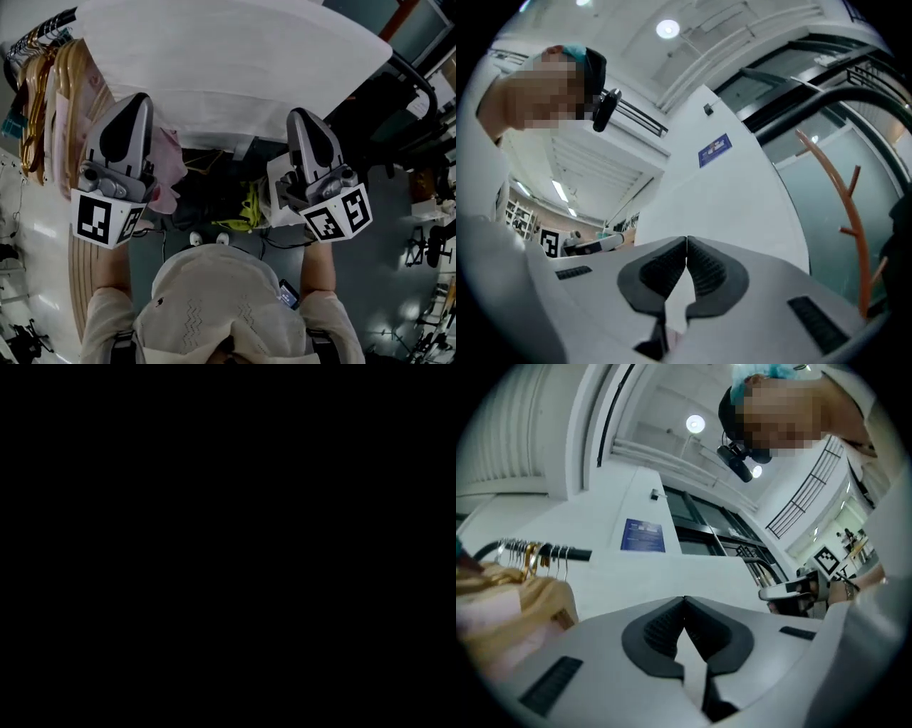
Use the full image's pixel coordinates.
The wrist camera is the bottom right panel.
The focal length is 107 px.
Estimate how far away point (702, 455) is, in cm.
296.5
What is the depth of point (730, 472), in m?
3.533
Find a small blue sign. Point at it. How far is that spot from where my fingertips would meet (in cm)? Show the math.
Where the fingertips would meet: pixel (689, 592), depth ≈ 11.0 cm
Small blue sign: pixel (642, 535), depth ≈ 76.5 cm
Forward = object depth − fingertip depth = 76.5 − 11.0 = 65.5 cm
Right of the fingertips ≈ -30.0 cm
Down from the fingertips ≈ -11.1 cm
Total distance = √(forward² + right² + down²) = √(65.5² + (-30.0)² + (-11.1)²) = 72.9 cm
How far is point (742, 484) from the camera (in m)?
3.950
